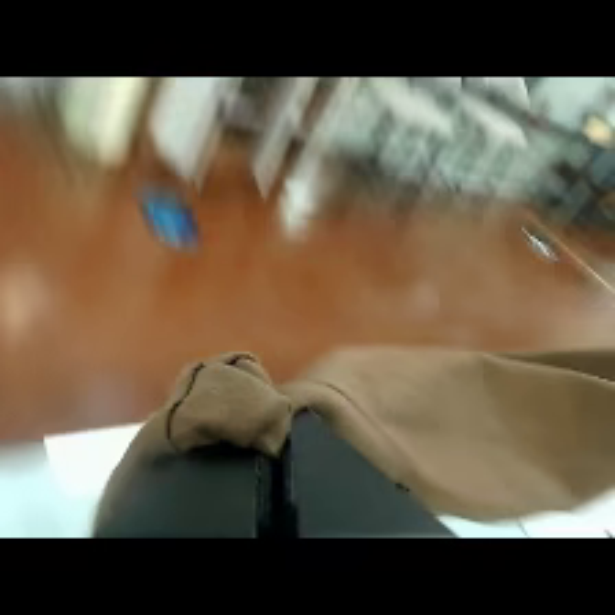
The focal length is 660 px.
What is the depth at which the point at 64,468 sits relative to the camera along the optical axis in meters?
0.772
